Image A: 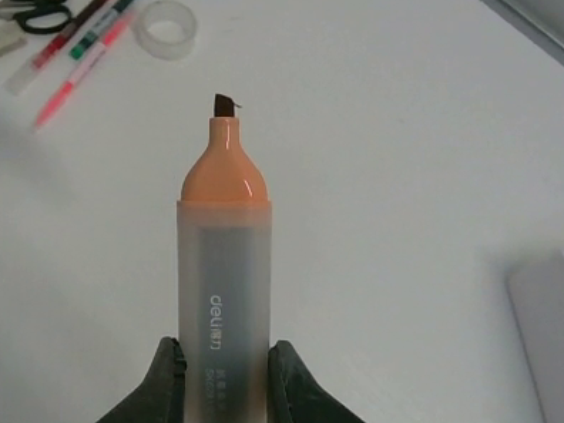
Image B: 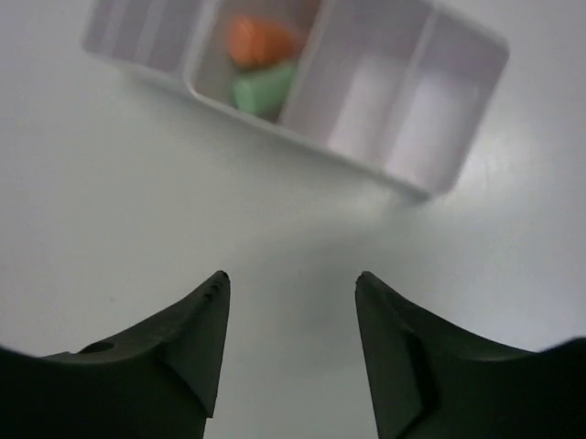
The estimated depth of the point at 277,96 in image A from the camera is 50.8 cm.
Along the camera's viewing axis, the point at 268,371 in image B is 31.9 cm out.
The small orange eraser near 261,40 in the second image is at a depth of 19.2 cm.
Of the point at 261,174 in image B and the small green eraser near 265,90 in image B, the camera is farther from the point at 261,174 in image B.
